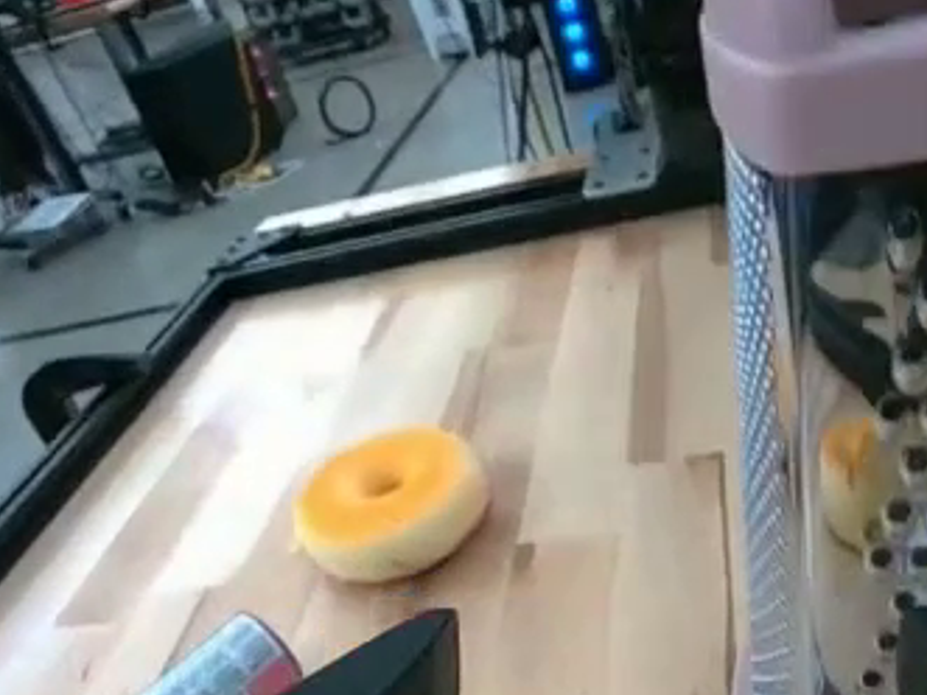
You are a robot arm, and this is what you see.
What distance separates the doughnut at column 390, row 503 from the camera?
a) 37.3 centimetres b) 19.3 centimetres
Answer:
a
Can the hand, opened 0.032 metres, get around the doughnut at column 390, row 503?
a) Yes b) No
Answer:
b
